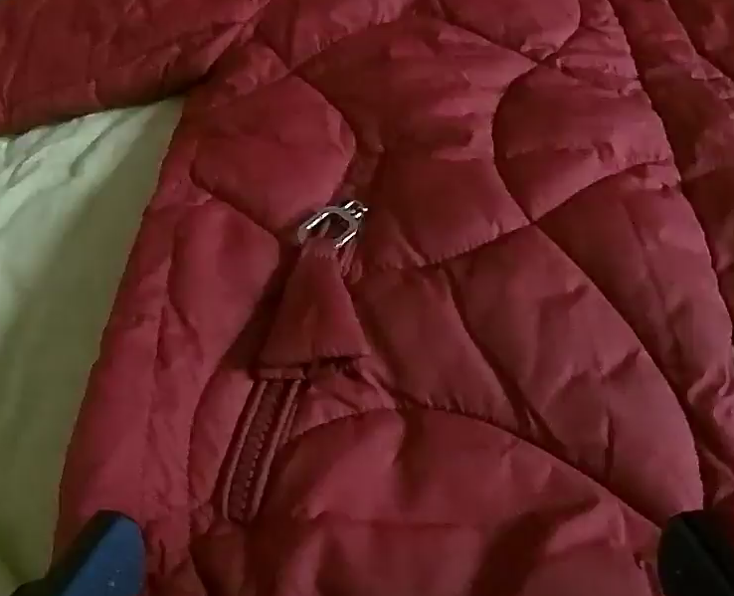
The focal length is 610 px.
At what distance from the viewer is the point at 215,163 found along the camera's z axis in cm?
26.9

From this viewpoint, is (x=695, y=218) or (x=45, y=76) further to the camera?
(x=45, y=76)

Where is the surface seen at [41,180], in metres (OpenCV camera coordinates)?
(-0.192, -0.071, 0.323)

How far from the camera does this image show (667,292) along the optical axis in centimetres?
21.3

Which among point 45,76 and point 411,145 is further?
point 45,76

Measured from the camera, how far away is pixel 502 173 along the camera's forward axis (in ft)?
0.816

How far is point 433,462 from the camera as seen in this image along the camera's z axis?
19.2cm

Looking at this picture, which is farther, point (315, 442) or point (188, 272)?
point (188, 272)

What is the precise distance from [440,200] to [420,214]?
0.034 ft

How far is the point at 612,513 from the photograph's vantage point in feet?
0.576

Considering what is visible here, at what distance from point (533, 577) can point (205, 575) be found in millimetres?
101

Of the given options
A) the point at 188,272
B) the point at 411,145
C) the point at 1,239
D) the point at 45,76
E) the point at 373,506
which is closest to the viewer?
the point at 373,506

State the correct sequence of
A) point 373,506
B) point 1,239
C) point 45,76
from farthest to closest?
point 45,76 > point 1,239 > point 373,506

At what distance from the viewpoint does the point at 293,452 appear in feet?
0.640

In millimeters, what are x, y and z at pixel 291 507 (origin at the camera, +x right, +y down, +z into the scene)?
(-24, 65, 183)

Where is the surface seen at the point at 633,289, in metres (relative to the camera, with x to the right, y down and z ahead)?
(0.099, -0.004, 0.214)

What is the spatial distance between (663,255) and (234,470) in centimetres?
17.9

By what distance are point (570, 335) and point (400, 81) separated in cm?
15.0

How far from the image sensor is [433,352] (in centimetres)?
21.2

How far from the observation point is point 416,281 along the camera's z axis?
0.227m

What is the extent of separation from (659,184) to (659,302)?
0.067 metres

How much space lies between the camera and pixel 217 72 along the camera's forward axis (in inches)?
12.53

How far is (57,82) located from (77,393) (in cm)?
21.2
